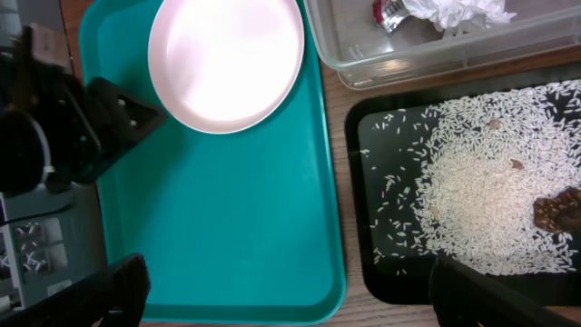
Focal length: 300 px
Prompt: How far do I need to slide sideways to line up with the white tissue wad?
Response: right by 12.9 cm

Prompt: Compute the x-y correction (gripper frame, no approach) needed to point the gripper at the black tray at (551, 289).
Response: right by 23.4 cm; down by 14.0 cm

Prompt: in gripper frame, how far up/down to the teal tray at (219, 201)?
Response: down by 11.5 cm

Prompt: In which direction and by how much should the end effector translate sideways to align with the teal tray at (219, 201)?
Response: left by 8.3 cm

